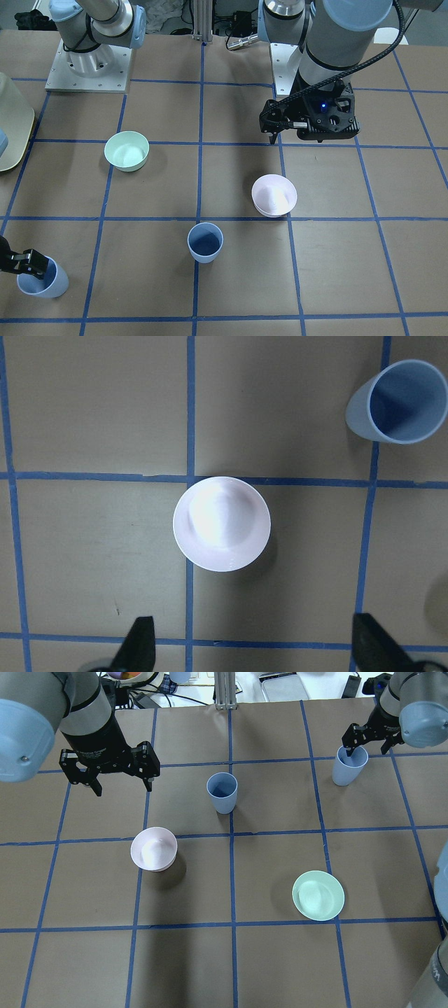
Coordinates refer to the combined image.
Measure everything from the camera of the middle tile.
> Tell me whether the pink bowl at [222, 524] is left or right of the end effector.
left
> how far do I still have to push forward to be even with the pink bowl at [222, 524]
10.9 in
